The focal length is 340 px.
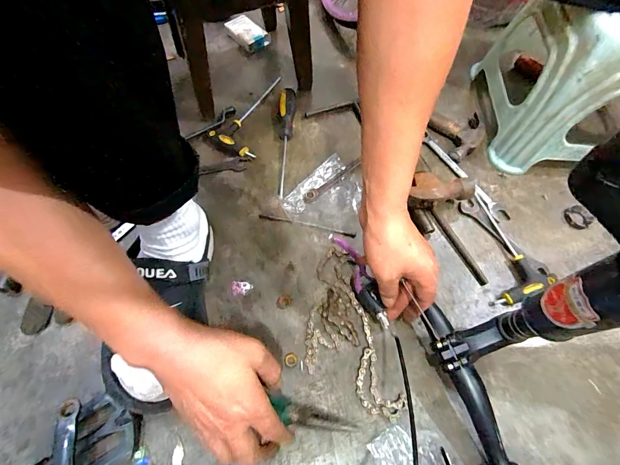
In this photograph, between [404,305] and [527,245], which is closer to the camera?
[404,305]

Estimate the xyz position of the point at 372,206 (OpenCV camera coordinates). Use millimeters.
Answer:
(65, -27, 351)

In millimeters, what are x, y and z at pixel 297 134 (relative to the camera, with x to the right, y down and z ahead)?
(-23, -176, 607)

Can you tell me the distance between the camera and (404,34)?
0.871ft

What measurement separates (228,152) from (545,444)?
61.1 cm

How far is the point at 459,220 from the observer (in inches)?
21.26

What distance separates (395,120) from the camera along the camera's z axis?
11.89 inches

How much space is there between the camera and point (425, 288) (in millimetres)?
380

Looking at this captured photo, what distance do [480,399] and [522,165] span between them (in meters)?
0.393

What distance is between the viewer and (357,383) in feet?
1.400

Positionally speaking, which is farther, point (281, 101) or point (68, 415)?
point (281, 101)

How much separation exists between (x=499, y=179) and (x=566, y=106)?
5.55 inches

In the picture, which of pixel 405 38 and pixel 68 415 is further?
pixel 68 415

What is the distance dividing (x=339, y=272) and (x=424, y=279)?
14.7 cm

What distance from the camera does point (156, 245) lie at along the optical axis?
38.1 centimetres

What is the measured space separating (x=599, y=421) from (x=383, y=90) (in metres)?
0.481

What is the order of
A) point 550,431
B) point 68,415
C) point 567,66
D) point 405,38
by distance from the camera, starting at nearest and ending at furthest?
point 405,38 → point 68,415 → point 550,431 → point 567,66

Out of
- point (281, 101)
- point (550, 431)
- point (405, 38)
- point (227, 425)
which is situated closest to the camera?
point (405, 38)

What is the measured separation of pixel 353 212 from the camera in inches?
21.11

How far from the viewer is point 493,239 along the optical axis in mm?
529

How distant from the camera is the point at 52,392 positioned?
1.344 ft

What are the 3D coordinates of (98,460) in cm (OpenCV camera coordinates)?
(-23.7, 25.5, 37.8)

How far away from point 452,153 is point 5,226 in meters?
0.597
